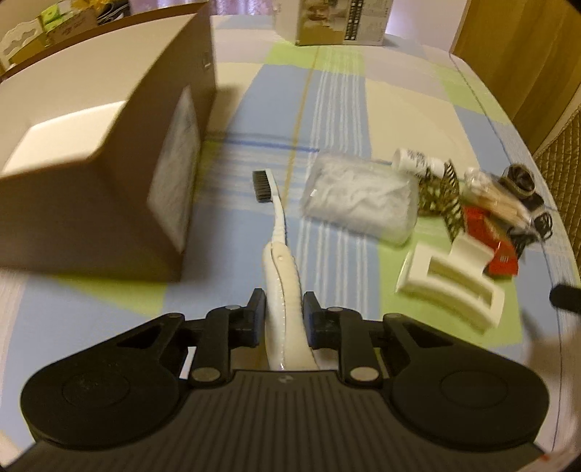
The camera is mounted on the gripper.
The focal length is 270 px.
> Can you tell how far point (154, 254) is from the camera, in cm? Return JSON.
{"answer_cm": 13.3}
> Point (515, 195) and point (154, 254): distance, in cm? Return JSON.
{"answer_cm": 31.0}
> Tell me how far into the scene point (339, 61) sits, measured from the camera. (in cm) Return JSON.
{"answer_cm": 35.4}
